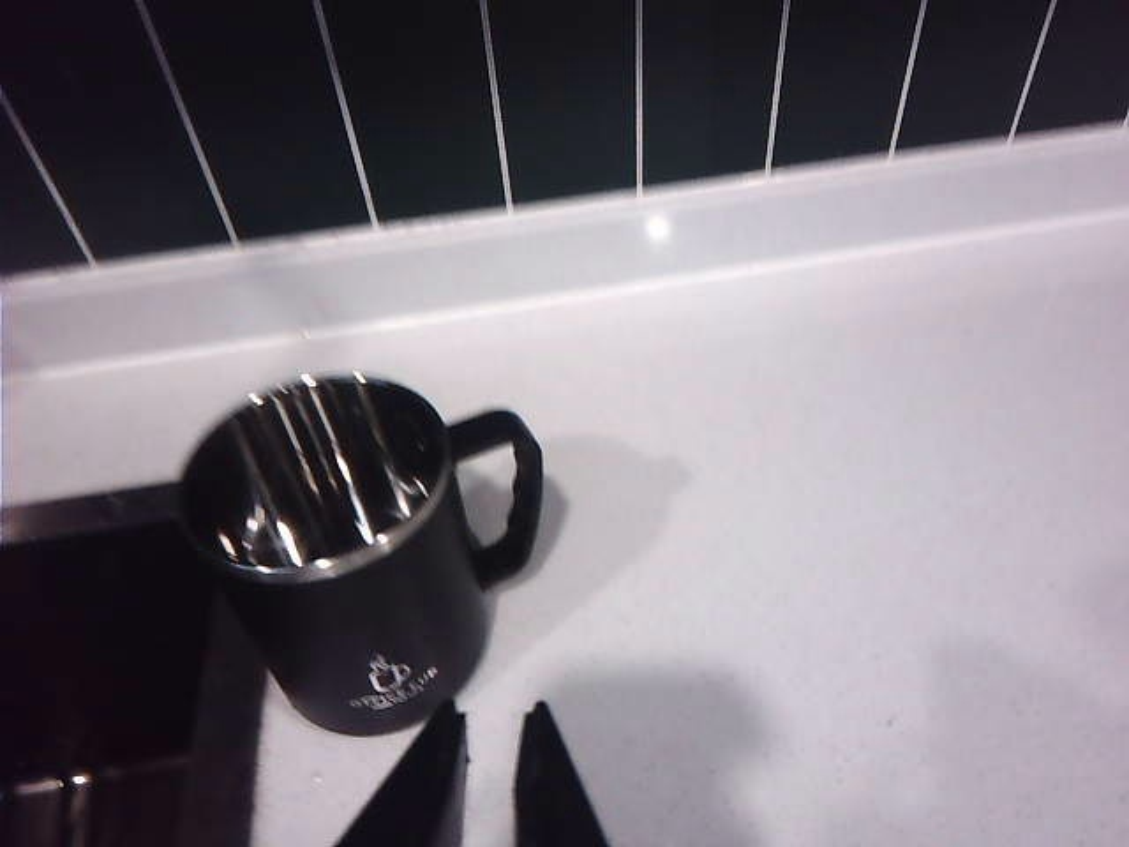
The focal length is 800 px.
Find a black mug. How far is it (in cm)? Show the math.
Pixel: (323, 512)
Opposite edges: (305, 715), (389, 384)
Span in pixels = sqrt((389 - 305)^2 + (715 - 384)^2) = 341 px
Physical span ≈ 12.7 cm
Distance from the camera = focal length * physical span / span in pixels = 800 * 12.7 / 341 = 29.8 cm
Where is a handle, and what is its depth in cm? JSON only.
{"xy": [500, 560], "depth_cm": 32.3}
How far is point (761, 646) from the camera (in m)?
0.322
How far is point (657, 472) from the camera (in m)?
0.390
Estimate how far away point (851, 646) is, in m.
0.319
